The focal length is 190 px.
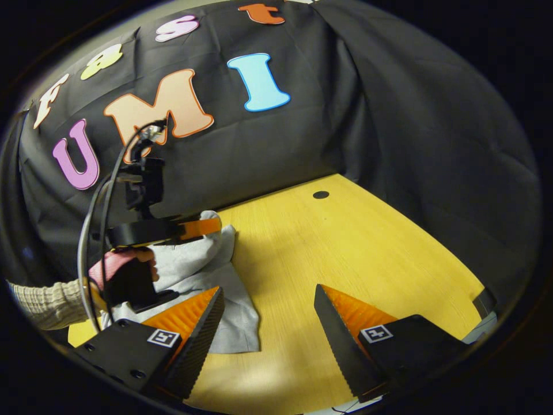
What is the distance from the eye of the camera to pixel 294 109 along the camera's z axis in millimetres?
608

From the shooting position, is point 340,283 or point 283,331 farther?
point 340,283

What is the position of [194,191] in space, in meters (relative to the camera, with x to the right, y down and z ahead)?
(-0.300, -0.068, 0.628)

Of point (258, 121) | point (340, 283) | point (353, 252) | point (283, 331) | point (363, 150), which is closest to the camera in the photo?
point (283, 331)

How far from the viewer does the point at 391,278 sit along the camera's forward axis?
257 millimetres

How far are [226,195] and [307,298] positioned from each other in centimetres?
51.1

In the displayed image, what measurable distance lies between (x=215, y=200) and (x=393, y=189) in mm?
780

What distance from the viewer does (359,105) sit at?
2.105 feet

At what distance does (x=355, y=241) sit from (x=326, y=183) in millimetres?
353

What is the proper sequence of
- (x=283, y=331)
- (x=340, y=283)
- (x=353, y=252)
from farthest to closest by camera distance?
(x=353, y=252)
(x=340, y=283)
(x=283, y=331)

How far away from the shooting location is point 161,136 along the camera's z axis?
0.516 m

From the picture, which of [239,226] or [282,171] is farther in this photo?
[282,171]

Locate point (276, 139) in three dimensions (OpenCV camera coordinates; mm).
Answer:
(1, -280, 632)

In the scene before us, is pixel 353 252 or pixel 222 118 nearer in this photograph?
pixel 353 252

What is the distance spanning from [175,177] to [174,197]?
90mm

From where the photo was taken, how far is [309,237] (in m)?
0.421

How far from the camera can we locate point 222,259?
1.273 ft

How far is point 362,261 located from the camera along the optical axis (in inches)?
12.41

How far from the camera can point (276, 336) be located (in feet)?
0.707

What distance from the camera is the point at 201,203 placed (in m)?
0.652

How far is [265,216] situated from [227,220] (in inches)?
5.35

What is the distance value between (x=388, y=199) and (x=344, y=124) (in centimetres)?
45.2

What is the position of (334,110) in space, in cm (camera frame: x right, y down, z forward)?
(24.2, -45.0, 63.8)
